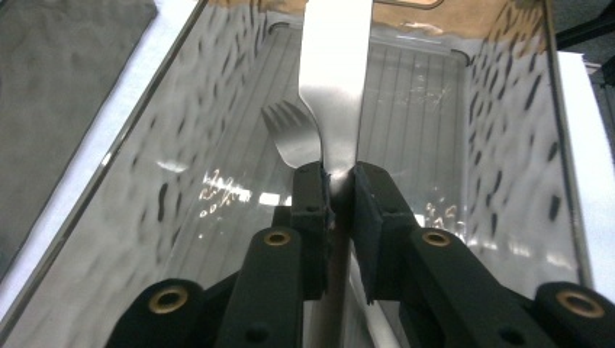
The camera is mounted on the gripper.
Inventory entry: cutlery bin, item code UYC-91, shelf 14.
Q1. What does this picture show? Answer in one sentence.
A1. A black gripper holds a flat metal utensil that looks like a knife above a clear plastic bin with a fork in it.

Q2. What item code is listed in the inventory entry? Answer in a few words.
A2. UYC-91

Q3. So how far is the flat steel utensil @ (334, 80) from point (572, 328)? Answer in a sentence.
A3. The estimated distance from point (572, 328) to the flat steel utensil @ (334, 80) is 0.077 m.

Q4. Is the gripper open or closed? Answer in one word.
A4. Closed

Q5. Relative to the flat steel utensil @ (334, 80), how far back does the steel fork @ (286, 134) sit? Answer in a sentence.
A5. The steel fork @ (286, 134) is more remote from the camera than the flat steel utensil @ (334, 80) by 0.088 m.

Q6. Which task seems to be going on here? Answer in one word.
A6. Grasping

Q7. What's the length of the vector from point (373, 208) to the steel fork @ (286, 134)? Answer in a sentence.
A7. The estimated distance from the steel fork @ (286, 134) to point (373, 208) is 0.112 m.

